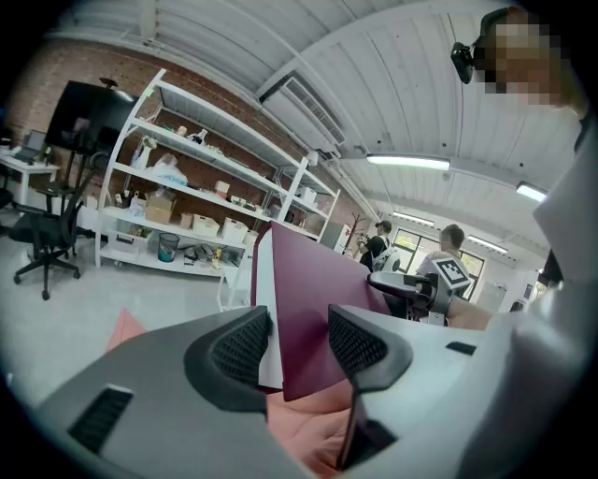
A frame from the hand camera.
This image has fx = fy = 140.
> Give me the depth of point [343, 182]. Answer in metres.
Depth: 3.397 m.
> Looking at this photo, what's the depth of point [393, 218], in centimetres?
The depth is 514.4 cm.
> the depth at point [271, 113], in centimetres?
Roughly 190.6 cm from the viewpoint.
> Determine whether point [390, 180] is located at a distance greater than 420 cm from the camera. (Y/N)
N
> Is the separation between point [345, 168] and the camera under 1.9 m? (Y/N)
N
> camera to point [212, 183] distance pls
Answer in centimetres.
I'd say 182.2 cm.
